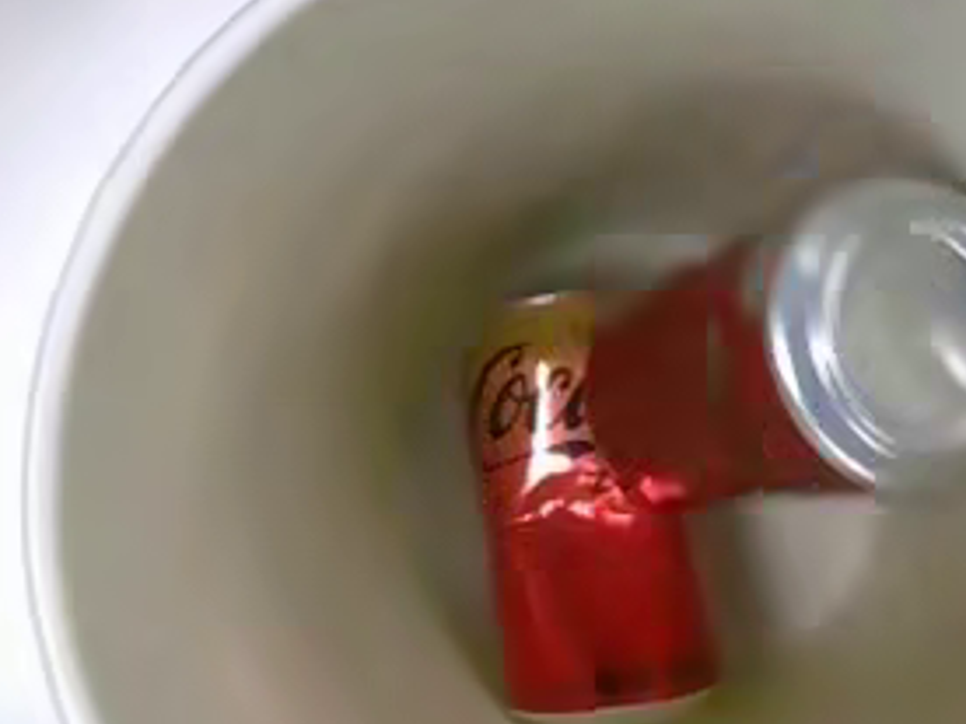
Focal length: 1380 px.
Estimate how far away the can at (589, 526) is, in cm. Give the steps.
Physical size ≈ 12.0 cm
Edge pixels: (555, 296), (618, 722)
Apparent size = √((618 − 555)² + (722 − 296)²) = 431 px
Depth = focal length × physical size ÷ apparent size = 1380 × 12.0 ÷ 431 = 38.4 cm
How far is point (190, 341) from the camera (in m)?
0.273
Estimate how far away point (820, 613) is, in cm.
43.3
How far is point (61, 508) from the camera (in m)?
0.232
